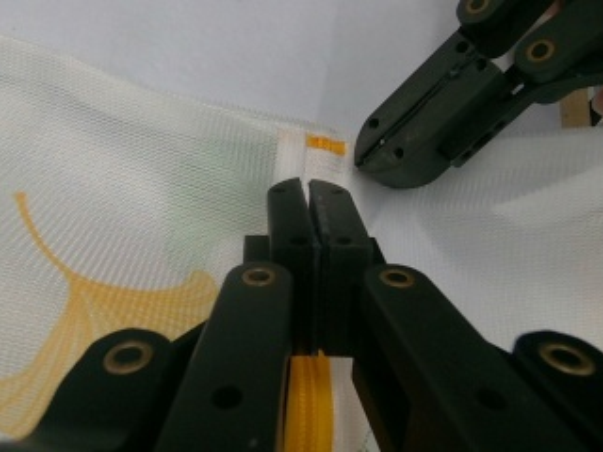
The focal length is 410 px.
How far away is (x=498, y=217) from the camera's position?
141 millimetres

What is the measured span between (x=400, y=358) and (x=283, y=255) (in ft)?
0.102

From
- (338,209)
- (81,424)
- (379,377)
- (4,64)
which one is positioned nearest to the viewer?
(81,424)

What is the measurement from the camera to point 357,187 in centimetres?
13.3

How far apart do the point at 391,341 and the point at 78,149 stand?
0.103 meters

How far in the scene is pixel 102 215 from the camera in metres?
0.111

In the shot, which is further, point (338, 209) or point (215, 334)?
point (338, 209)

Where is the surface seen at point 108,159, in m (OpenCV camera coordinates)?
(-0.057, -0.020, 0.117)

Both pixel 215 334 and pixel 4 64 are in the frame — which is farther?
pixel 4 64

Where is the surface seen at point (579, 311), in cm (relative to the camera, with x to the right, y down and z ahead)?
(8.6, 2.7, 13.1)

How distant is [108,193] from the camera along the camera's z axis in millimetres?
114

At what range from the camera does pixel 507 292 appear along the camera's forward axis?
129mm

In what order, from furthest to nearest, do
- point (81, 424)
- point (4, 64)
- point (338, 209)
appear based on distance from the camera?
point (4, 64)
point (338, 209)
point (81, 424)

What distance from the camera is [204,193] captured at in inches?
4.82

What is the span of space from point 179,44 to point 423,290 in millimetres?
117

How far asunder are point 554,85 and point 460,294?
0.061 metres

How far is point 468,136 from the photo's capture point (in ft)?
0.374

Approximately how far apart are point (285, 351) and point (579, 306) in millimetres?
115

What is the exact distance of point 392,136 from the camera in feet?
0.400

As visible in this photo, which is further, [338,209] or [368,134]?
[368,134]

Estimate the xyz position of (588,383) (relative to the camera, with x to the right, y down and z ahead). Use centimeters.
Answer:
(3.7, 2.0, 5.5)

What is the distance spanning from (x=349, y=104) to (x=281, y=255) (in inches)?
3.21

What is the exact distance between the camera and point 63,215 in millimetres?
109
